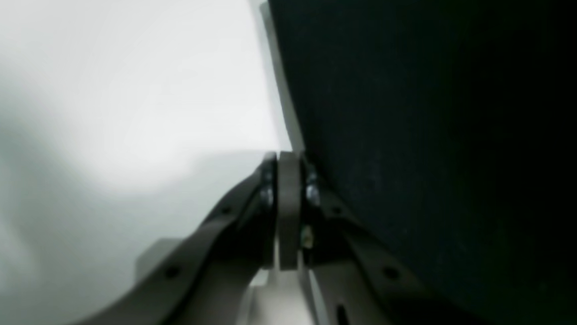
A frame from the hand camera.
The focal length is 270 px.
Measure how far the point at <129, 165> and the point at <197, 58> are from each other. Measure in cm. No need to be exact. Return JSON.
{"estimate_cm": 5}
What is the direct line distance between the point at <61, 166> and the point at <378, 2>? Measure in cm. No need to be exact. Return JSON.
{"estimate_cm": 14}
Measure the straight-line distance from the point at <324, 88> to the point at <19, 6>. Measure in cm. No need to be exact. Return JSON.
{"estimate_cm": 13}
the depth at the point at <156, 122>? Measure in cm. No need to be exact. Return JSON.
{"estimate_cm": 11}
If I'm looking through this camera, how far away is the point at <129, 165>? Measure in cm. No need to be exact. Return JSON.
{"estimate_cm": 11}
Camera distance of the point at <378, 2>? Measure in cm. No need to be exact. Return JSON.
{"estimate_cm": 12}
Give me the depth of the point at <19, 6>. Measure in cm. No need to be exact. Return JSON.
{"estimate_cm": 11}
